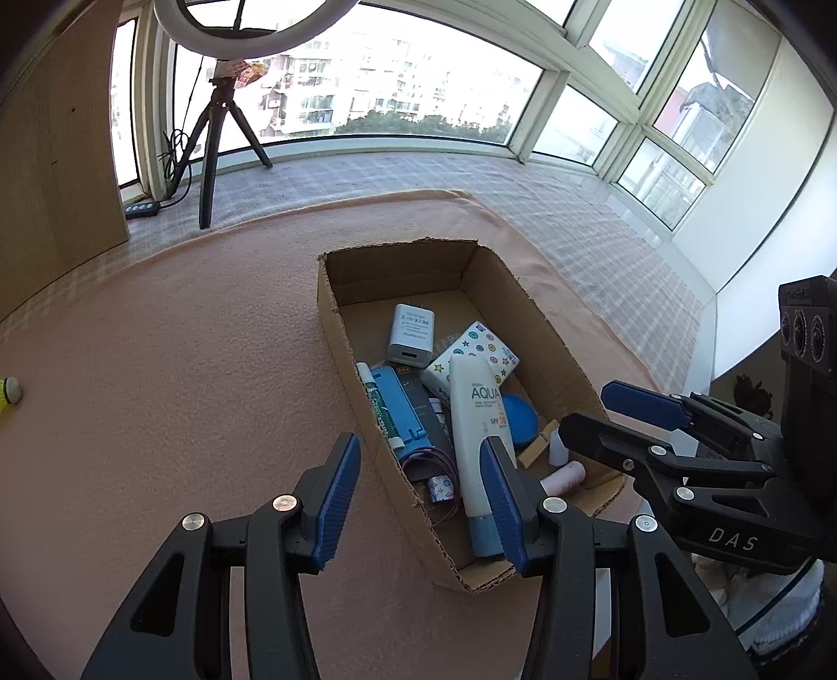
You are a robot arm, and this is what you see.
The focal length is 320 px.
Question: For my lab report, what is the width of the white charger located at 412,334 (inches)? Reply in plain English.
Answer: The white charger located at 412,334 has a width of 1.4 in.

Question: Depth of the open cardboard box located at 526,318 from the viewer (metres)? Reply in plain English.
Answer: The estimated depth of the open cardboard box located at 526,318 from the camera is 0.285 m.

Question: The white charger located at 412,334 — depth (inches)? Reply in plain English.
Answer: Seen from the camera, the white charger located at 412,334 lies at a depth of 10.1 in.

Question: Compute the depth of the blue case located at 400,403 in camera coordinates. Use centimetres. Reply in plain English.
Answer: From where the picture was taken, the blue case located at 400,403 is about 23.5 cm away.

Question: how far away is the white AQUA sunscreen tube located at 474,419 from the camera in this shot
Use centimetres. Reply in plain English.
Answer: The camera is separated from the white AQUA sunscreen tube located at 474,419 by 21.0 cm.

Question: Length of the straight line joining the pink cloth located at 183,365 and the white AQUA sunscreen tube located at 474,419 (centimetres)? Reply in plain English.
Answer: distance from the pink cloth located at 183,365 to the white AQUA sunscreen tube located at 474,419 is roughly 23.6 cm

